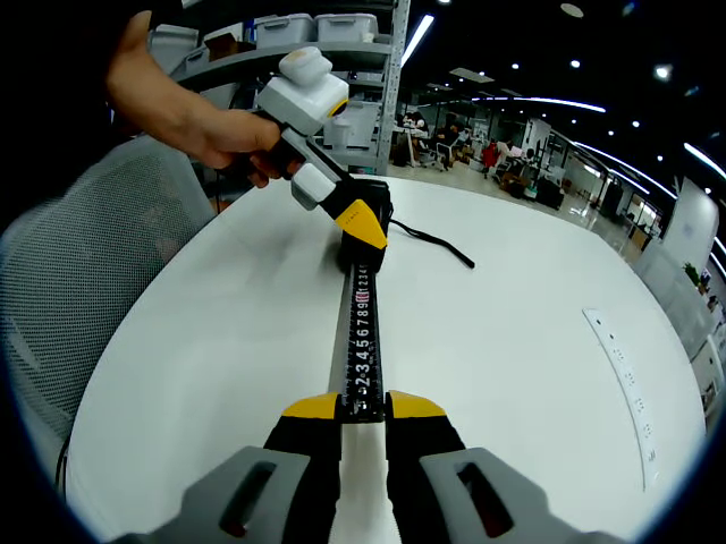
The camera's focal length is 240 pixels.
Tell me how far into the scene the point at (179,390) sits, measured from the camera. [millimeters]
128 mm.

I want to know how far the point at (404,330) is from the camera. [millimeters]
204 mm.

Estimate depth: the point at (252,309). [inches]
8.0 in.

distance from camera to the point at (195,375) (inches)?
5.6 in.

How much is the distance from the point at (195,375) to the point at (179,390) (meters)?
0.020 m.

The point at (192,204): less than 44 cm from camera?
Yes.

